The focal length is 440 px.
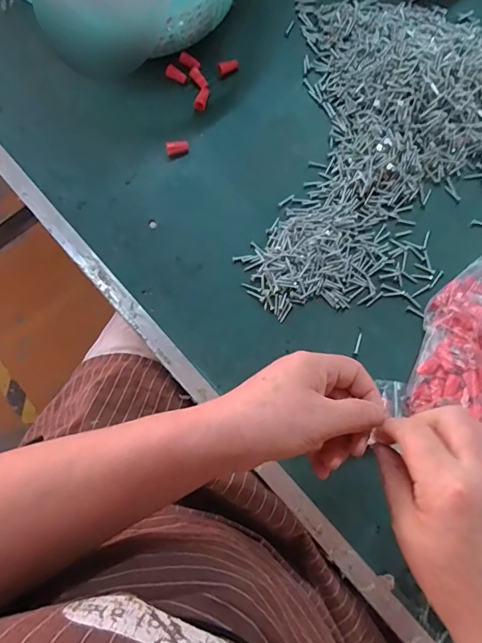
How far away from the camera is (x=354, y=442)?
297 mm

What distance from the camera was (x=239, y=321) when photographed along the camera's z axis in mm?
430

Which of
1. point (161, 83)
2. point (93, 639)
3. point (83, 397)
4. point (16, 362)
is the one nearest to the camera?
point (93, 639)

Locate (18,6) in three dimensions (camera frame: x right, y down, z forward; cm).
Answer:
(-24.9, -35.3, 49.1)

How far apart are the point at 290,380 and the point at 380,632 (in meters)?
0.283

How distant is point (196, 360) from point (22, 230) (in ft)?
2.953

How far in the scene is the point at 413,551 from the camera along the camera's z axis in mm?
260

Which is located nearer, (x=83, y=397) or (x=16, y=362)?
(x=83, y=397)

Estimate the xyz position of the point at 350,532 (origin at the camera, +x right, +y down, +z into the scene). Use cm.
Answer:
(9.9, 19.0, 39.5)

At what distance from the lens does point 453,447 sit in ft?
0.873

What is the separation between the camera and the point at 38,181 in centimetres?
45.1

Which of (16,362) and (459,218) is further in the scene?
(16,362)

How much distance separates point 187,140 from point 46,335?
0.947 m

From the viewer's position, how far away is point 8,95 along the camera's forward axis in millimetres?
474

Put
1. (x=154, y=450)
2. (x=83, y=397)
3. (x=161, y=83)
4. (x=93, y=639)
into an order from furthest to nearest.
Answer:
(x=161, y=83) → (x=83, y=397) → (x=154, y=450) → (x=93, y=639)

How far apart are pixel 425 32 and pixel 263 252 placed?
0.959 feet

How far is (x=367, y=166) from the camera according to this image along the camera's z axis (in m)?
0.438

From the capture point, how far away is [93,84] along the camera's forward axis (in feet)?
1.518

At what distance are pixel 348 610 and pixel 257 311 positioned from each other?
0.912 feet

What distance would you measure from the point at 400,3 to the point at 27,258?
100.5cm

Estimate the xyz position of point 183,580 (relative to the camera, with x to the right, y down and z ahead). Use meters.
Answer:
(-0.038, 0.169, 0.286)

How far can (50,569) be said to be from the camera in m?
0.279

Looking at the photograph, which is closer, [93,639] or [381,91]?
[93,639]
